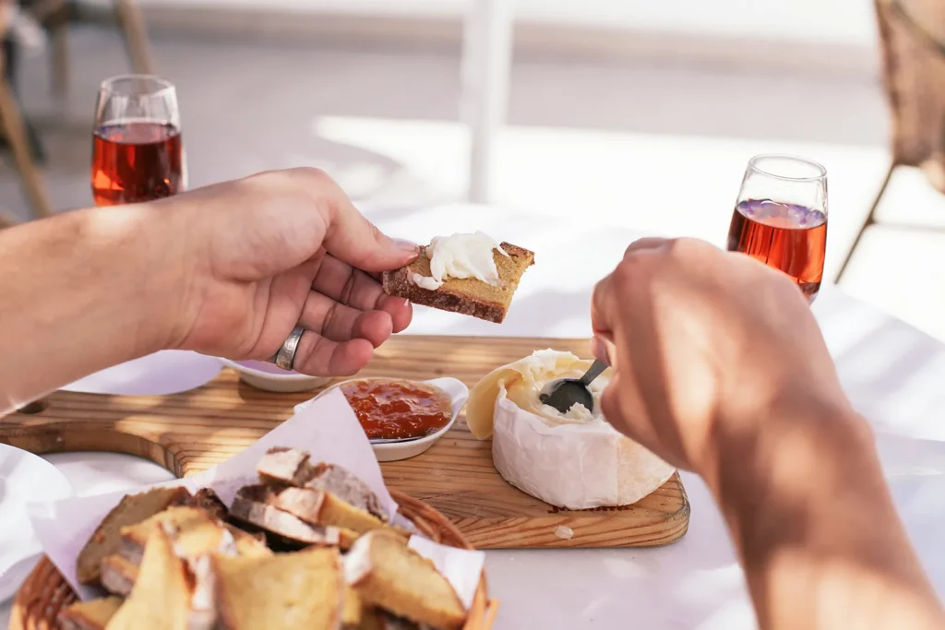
> distance the camembert cheese @ <558, 438> and the white paper liner in basket @ <233, 473>
Round it. Don't use digits.
seventeen centimetres
> Could you tell me the width of the camembert cheese @ <558, 438>? Round it. Don't use digits.
ten centimetres
> What's the camera's distance to the camembert cheese @ <558, 438>? Round it. Don't use digits.
seventy-eight centimetres
> So how far away from us is the slice of bread @ <464, 288> in this picture? Round it. Don't use digits.
eighty-eight centimetres
> How far is the white paper liner in basket from where the picture was taken? Round it. Don't use digits.
seventy-three centimetres
